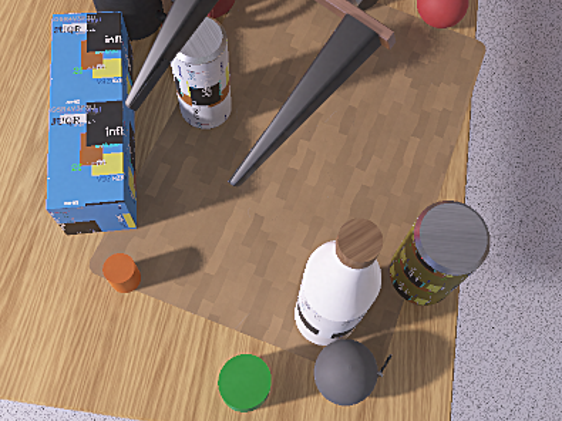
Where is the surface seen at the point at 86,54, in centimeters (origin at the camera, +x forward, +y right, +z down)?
(66.3, -18.6, -15.0)

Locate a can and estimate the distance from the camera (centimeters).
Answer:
[440, 252], 55.4 centimeters

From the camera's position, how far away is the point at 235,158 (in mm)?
711

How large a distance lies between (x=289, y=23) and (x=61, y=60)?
255mm

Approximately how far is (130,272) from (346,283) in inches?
9.04

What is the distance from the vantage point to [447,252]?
21.83 inches

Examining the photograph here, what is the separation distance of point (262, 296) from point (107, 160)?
0.628 feet

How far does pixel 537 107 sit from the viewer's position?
1.732 m

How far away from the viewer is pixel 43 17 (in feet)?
2.498

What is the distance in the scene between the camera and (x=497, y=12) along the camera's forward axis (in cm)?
183.5

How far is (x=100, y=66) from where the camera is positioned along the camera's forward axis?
659 mm

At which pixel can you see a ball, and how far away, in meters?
(346, 371), 0.584 meters

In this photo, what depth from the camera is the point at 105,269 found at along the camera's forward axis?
628mm

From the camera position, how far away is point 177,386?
632 millimetres

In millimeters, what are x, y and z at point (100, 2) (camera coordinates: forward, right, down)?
(701, -184, -213)
